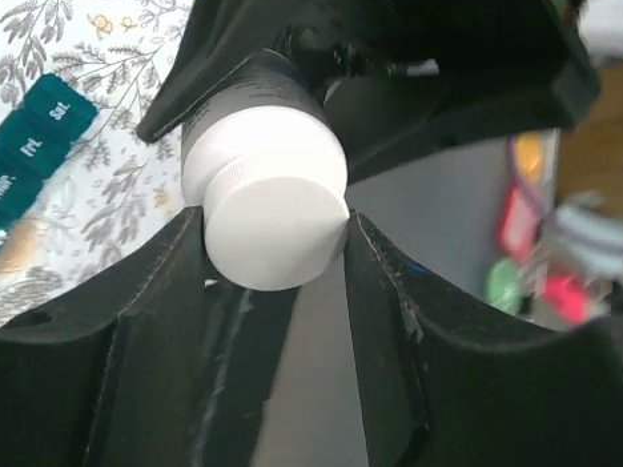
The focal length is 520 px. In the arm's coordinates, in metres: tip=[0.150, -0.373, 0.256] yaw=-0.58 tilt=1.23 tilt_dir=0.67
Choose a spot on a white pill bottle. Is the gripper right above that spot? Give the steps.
White pill bottle: at (262, 157)
Spot straight below the gripper: (276, 222)
Error right in the picture ≈ -0.016 m
Error up in the picture ≈ 0.013 m
Picture right, in the arm's axes = (cos(yaw), sin(yaw)) = (cos(-0.58), sin(-0.58)) = (0.836, -0.548)
Picture up, in the arm's axes = (-sin(yaw), cos(yaw)) = (0.548, 0.836)
Move = error right × picture right + error up × picture up = -0.016 × (0.836, -0.548) + 0.013 × (0.548, 0.836) = (-0.006, 0.020) m
Goal = tip + move = (0.150, -0.373) + (-0.006, 0.020) = (0.144, -0.353) m
Length of the move = √((-0.006)² + 0.020²) = 0.021 m
Lined up (within 0.02 m)? 0.021 ≥ 0.02, so no
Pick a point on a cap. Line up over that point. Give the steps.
Cap: at (274, 210)
Spot straight below the gripper: (276, 222)
Error right in the picture ≈ -0.011 m
Error up in the picture ≈ 0.001 m
Picture right, in the arm's axes = (cos(yaw), sin(yaw)) = (cos(-0.58), sin(-0.58)) = (0.836, -0.548)
Picture up, in the arm's axes = (-sin(yaw), cos(yaw)) = (0.548, 0.836)
Move = error right × picture right + error up × picture up = -0.011 × (0.836, -0.548) + 0.001 × (0.548, 0.836) = (-0.009, 0.007) m
Goal = tip + move = (0.150, -0.373) + (-0.009, 0.007) = (0.141, -0.366) m
Length of the move = √((-0.009)² + 0.007²) = 0.011 m
Lined up already (within 0.02 m)? 0.011 < 0.02, so yes
